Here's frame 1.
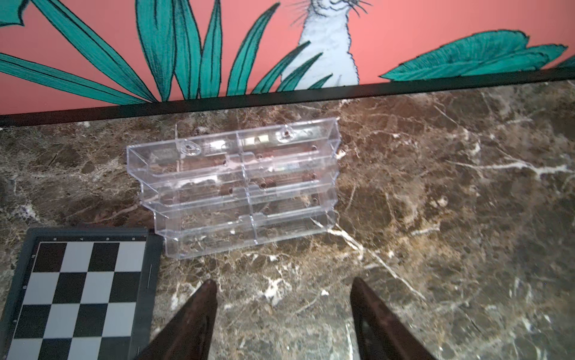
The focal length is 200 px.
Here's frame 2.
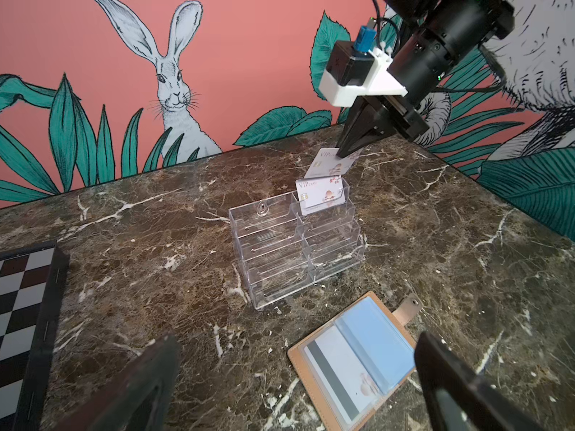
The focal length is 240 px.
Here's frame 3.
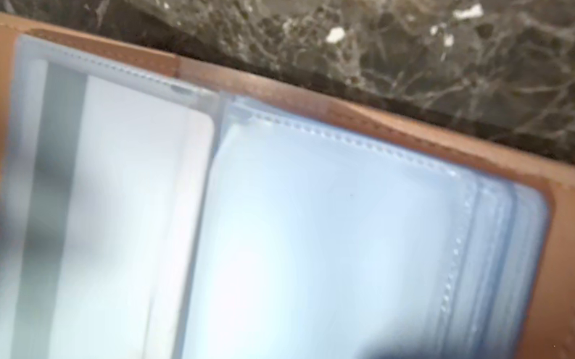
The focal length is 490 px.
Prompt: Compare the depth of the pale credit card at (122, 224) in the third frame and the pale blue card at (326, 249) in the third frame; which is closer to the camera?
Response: Looks like the pale blue card.

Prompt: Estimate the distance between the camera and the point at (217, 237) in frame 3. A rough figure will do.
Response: It's about 112 millimetres away.

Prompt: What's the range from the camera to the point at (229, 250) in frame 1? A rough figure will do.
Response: 258 millimetres from the camera.

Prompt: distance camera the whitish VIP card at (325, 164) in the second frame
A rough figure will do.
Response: It's about 347 millimetres away.

